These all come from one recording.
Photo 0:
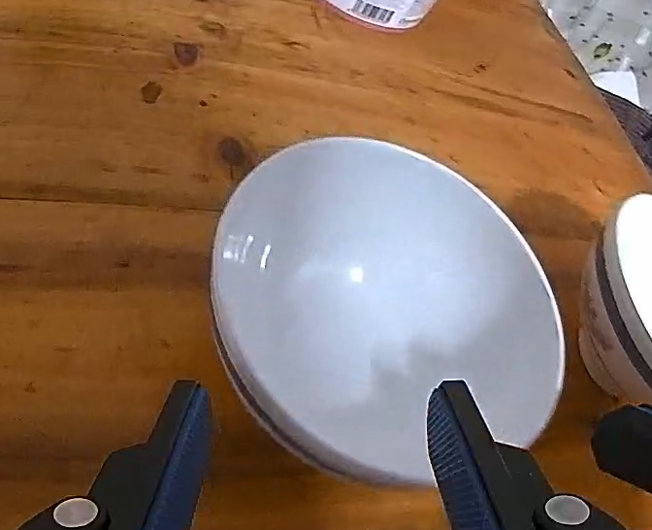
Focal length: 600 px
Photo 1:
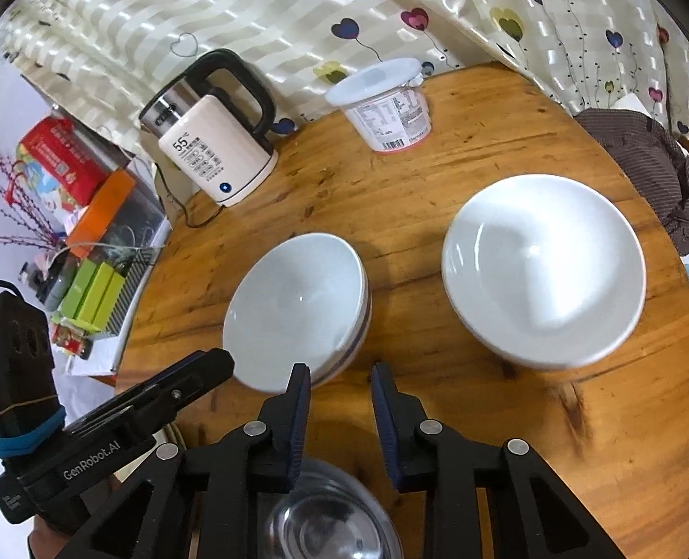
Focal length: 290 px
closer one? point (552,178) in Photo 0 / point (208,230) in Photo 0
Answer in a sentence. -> Point (208,230) in Photo 0 is in front.
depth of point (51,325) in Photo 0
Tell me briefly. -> About 182 millimeters from the camera.
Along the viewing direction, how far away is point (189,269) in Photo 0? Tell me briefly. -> Maybe 215 millimeters.
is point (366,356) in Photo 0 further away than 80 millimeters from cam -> yes
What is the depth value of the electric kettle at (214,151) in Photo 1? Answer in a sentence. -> It's roughly 388 millimeters from the lens.
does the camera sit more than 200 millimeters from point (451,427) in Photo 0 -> no
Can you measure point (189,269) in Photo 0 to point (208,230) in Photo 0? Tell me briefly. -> Roughly 20 millimeters.
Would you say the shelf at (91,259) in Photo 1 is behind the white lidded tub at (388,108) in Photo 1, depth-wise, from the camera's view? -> yes
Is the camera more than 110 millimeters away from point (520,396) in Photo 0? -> yes
